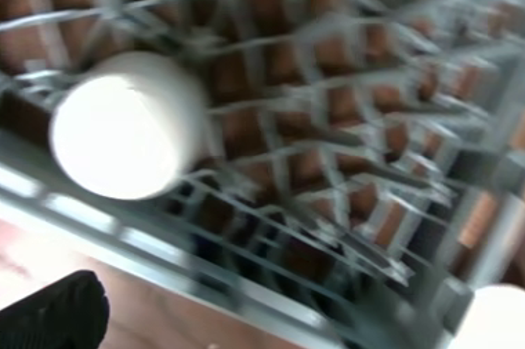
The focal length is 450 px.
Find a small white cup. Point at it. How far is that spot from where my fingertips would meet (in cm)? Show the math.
Where the fingertips would meet: at (309, 298), depth ≈ 9.5 cm
Small white cup: at (127, 127), depth ≈ 19.7 cm
Forward = object depth - fingertip depth = 19.7 - 9.5 = 10.2 cm
Right of the fingertips ≈ -8.1 cm
Down from the fingertips ≈ -3.9 cm
Distance = √(forward² + right² + down²) = √(10.2² + (-8.1)² + (-3.9)²) = 13.6 cm
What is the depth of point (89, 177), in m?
0.20
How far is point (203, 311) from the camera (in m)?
0.32
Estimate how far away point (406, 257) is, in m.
0.34
